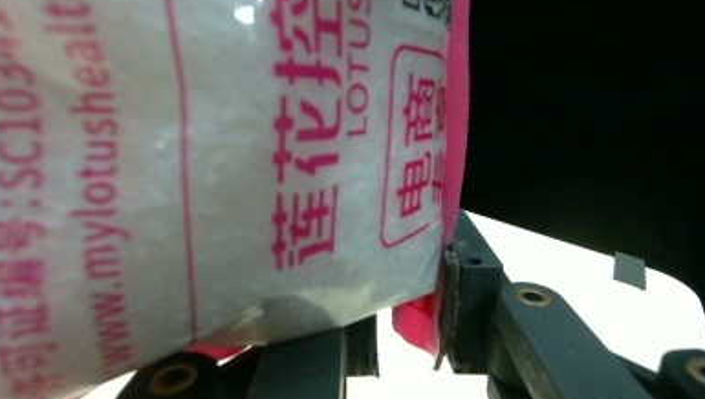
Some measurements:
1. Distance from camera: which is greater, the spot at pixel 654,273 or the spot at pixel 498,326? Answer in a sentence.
The spot at pixel 654,273 is further.
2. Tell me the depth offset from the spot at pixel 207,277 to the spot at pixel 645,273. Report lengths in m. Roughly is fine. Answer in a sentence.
It's 0.23 meters farther away.
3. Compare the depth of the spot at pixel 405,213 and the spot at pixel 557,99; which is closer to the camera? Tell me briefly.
the spot at pixel 405,213
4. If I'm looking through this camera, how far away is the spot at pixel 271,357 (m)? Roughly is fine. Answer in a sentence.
The camera is 0.06 meters from the spot at pixel 271,357.
